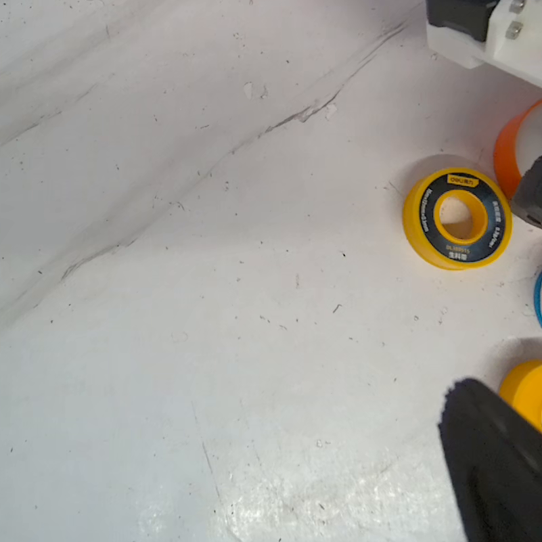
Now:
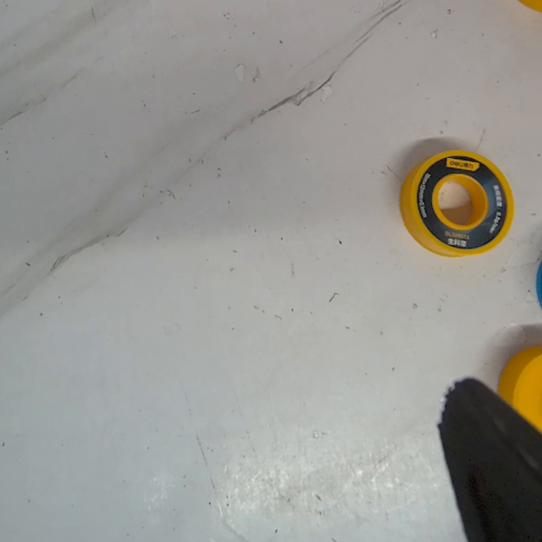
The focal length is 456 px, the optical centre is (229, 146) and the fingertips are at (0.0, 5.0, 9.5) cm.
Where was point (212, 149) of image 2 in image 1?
[220, 163]
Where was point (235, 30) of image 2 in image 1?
[244, 50]
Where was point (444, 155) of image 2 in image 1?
[445, 172]
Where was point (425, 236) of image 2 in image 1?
[427, 250]
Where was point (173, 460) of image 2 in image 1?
[179, 467]
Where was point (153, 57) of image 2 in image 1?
[164, 73]
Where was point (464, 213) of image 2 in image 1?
[464, 228]
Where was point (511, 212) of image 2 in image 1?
[509, 228]
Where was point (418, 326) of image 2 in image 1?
[419, 338]
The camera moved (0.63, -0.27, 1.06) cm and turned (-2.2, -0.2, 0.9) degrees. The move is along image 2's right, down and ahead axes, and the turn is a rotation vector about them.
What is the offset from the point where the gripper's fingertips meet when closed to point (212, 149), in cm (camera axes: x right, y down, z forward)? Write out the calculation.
Same point in image 1: (220, 163)
Lens distortion: small
Without the rotation = (220, 163) rotated by (2.2, 0.2, -0.9) degrees = (222, 146)
Parallax in x = 222 - 212 = 10 px
Pixels from centre = 222 - 229 = -7 px
Depth = (focal length * move right - pixels from centre * move ahead) / parallax = (456 * 0.63 - (-7) * 1.06) / 10 = (287.28 - (-7.42)) / 10 = 294.7 / 10 = 29.5 cm
Right of the camera = (x - centre x) * depth / focal length = (212 - 229) * 29.5 / 456 = -1.1 cm
Down from the camera = (y - centre y) * depth / focal length = (149 - 146) * 29.5 / 456 = 0.2 cm
From the fingertips = (right, down, depth) - fingertips = (-1.1, 0.2, 29.5) - (0.0, 5.0, 9.5) = (-1.1, -4.8, 20.0) cm
Between the fingers? no
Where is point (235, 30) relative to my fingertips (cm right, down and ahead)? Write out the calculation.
Same point in image 1: (244, 50)
Lens distortion: small
Without the rotation = (244, 50) rotated by (2.2, 0.2, -0.9) degrees = (244, 31)
Parallax in x = 244 - 235 = 9 px, too small to triangulate
Estimated depth ~ 29.9 cm
Right of the camera ~ 0.4 cm
Down from the camera ~ -7.1 cm
From the fingertips = (right, down, depth) - fingertips = (0.4, -7.1, 29.9) - (0.0, 5.0, 9.5) = (0.4, -12.1, 20.4) cm
Between the fingers? no
